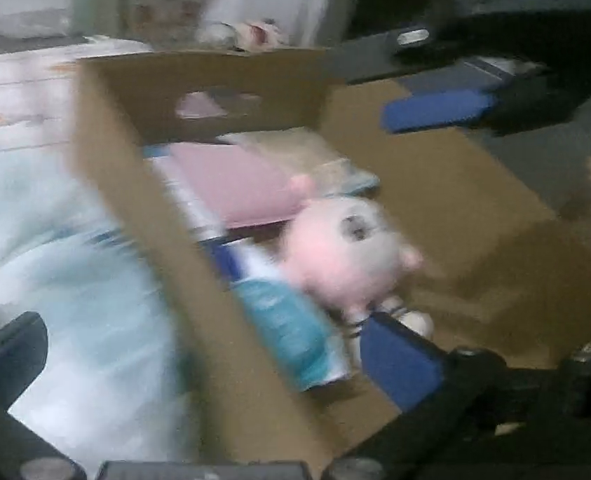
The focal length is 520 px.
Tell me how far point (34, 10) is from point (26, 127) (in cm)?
161.9

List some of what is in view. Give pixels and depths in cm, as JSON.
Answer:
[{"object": "cardboard box", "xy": [130, 167], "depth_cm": 29.8}, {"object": "pink plush", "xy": [343, 254], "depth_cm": 35.4}]

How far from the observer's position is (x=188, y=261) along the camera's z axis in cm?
25.2

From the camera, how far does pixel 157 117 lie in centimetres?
44.7

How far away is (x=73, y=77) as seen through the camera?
368 mm

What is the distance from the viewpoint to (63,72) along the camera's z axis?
57.3cm

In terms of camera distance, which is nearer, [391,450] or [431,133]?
[391,450]

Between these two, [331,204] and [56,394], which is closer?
[56,394]

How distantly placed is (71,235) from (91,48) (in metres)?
0.507

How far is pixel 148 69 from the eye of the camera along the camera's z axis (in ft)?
1.350

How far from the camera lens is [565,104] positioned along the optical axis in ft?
0.721

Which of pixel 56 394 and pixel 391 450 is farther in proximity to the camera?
pixel 56 394

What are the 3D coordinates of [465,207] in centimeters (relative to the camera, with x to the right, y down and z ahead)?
(15.2, -2.7, 44.8)

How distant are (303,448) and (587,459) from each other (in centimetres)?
14.8

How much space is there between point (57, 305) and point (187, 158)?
247 millimetres

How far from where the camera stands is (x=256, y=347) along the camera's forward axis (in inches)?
8.50

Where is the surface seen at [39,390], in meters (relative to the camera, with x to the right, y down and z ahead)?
(-0.105, 0.066, 0.196)

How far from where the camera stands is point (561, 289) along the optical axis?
1.253ft
